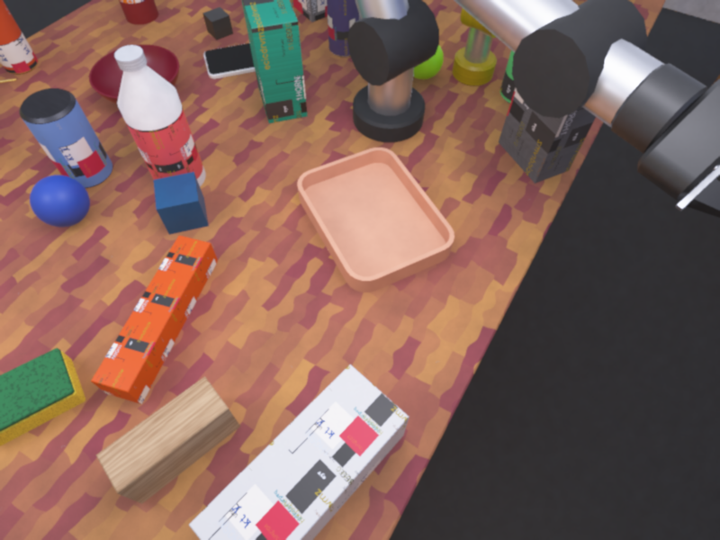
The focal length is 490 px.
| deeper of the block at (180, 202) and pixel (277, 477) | block at (180, 202) |
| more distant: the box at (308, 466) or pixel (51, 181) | pixel (51, 181) |
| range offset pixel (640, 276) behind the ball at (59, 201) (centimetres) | 84.1 |
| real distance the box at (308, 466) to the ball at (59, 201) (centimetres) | 45.2 |
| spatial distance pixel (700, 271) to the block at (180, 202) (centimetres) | 149.8 |
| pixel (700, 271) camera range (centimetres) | 146.4 |
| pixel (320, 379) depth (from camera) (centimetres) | 54.6 |
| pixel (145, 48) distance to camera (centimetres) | 81.5 |
